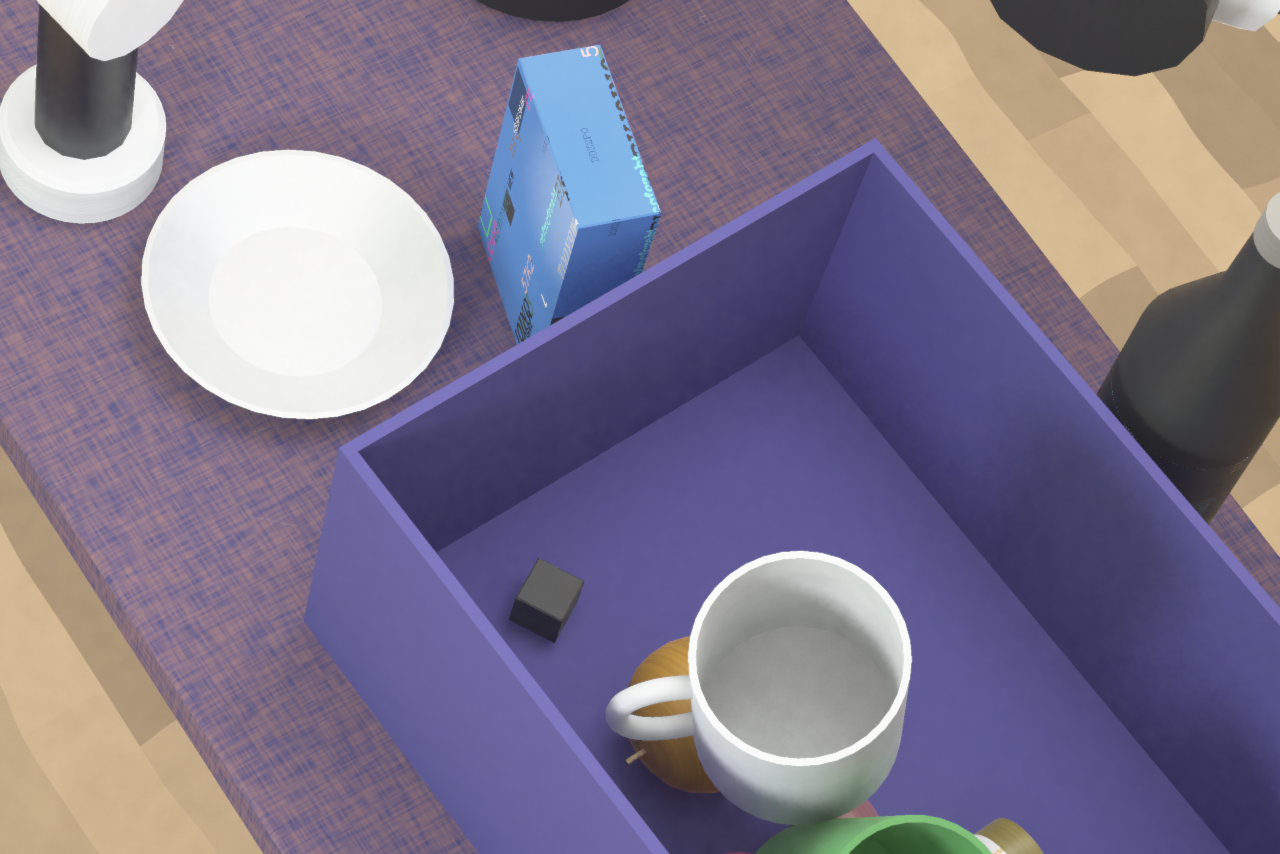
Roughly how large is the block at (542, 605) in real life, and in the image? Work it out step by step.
Real size ≈ 3.2 cm
Edge pixels: (530, 630), (561, 570)
Apparent size = √((561 − 530)² + (630 − 570)²) = 68 px
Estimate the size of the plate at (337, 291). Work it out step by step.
Real size ≈ 14.9 cm
Edge pixels: (144, 253), (450, 314)
Apparent size = √((450 − 144)² + (314 − 253)²) = 312 px
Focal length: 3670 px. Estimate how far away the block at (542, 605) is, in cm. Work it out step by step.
Depth = focal length × real size / apparent size = 3670 × 3.2 / 68 = 172.7 cm
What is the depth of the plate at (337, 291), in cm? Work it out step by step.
Depth = focal length × real size / apparent size = 3670 × 14.9 / 312 = 175.3 cm
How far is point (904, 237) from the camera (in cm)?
168.4
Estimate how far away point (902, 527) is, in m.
1.77
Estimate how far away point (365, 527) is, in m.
1.57
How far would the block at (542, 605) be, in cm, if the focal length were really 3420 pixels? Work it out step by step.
Depth = focal length × real size / apparent size = 3420 × 3.2 / 68 = 160.9 cm
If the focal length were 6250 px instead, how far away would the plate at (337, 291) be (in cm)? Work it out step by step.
Depth = focal length × real size / apparent size = 6250 × 14.9 / 312 = 298.5 cm
